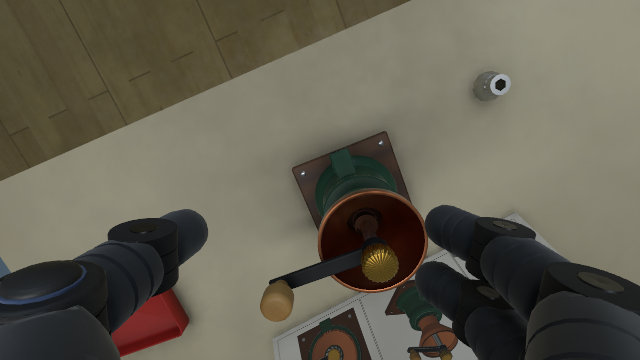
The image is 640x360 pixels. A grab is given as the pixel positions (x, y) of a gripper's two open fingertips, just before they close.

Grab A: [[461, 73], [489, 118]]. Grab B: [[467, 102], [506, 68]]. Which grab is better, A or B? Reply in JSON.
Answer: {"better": "B", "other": "slips"}

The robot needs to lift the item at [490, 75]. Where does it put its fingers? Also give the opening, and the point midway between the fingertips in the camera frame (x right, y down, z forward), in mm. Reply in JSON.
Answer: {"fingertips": [[465, 101], [509, 72]], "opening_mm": 63, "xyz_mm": [217, -121, 388]}

